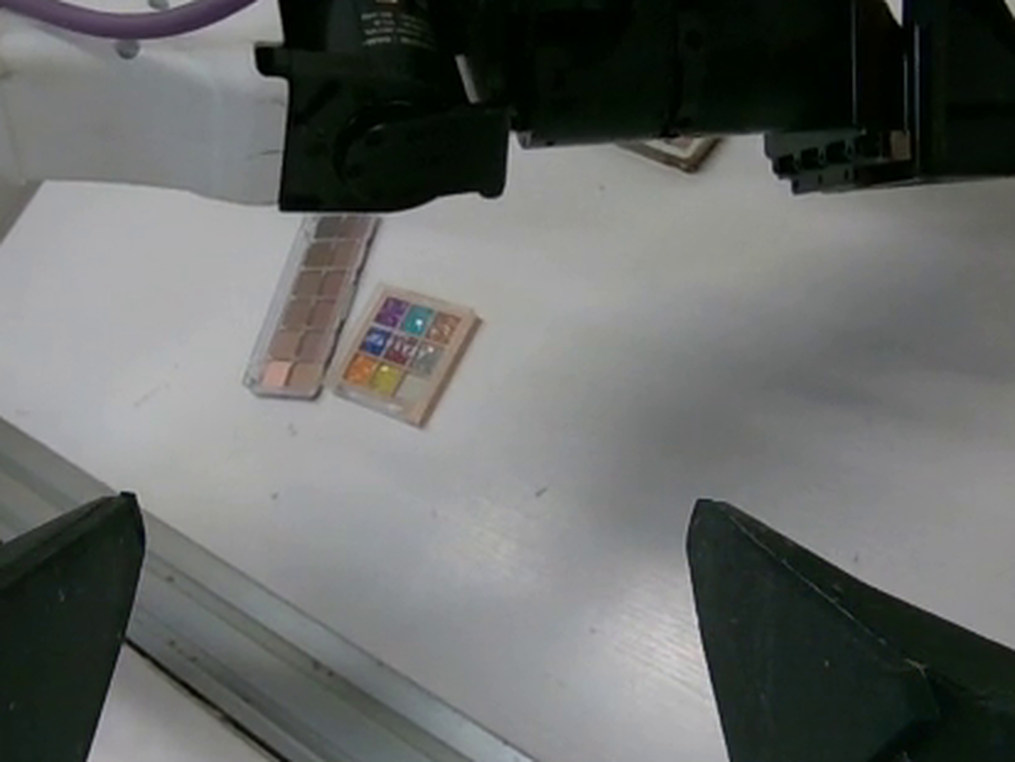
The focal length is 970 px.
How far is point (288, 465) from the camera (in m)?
0.55
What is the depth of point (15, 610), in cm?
11.0
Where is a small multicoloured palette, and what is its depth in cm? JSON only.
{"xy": [394, 369], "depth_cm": 54.3}
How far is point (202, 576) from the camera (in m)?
0.54
